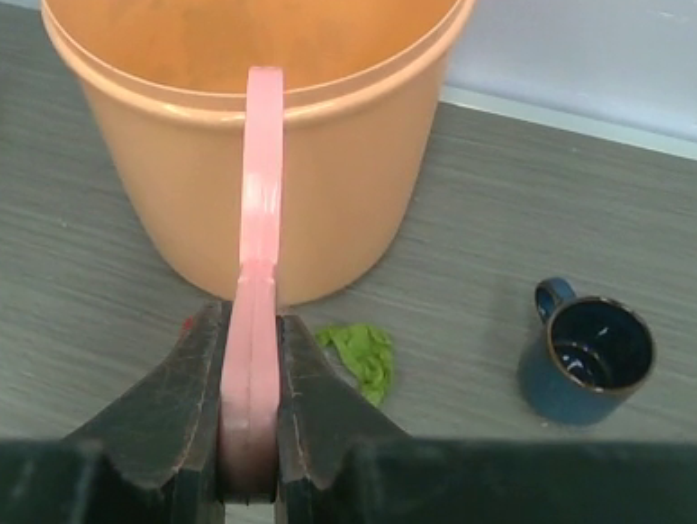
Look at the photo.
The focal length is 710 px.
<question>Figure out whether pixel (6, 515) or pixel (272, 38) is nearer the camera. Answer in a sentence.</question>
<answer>For pixel (272, 38) versus pixel (6, 515), closer to the camera is pixel (6, 515).</answer>
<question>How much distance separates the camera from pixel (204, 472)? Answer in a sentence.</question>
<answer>From the viewpoint of this photo, pixel (204, 472) is 77 mm away.</answer>
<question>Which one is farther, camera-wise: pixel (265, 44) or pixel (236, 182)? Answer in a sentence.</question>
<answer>Of pixel (265, 44) and pixel (236, 182), the more distant from the viewpoint is pixel (265, 44).</answer>
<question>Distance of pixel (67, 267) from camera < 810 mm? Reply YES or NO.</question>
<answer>YES</answer>
